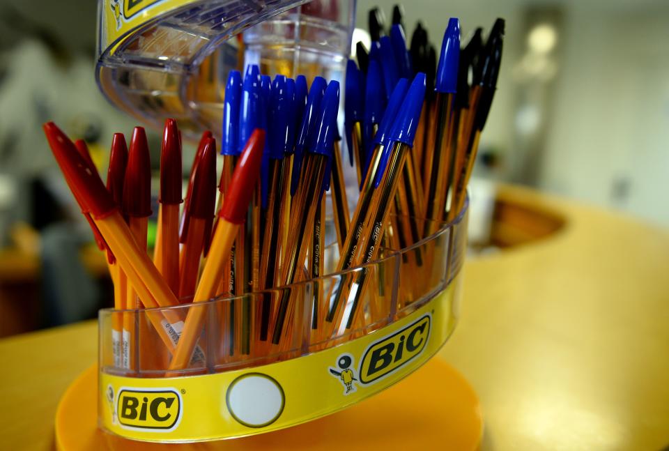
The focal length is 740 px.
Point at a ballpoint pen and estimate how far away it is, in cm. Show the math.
Position in the image: (275, 190)
Edges: (263, 341), (283, 77)
Span in pixels = √((283 - 263)² + (341 - 77)²) = 265 px
Real span ≈ 12.7 cm
Distance from the camera = focal length × real span / span in pixels = 740 × 12.7 / 265 = 35.5 cm
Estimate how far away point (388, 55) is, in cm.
40.5
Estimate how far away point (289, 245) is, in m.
0.373
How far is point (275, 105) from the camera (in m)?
0.346
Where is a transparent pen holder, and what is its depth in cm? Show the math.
Position in the image: (282, 344)
Edges: (98, 406), (458, 286)
Span in pixels = √((458 - 98)² + (406 - 286)²) = 379 px
Real span ≈ 18.7 cm
Distance from the camera = focal length × real span / span in pixels = 740 × 18.7 / 379 = 36.5 cm
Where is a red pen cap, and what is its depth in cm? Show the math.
Position in the image: (85, 208)
Edges: (78, 139), (110, 262)
Span in pixels = √((110 - 78)² + (262 - 139)²) = 127 px
Real span ≈ 6.3 cm
Distance from the camera = focal length × real span / span in pixels = 740 × 6.3 / 127 = 36.7 cm
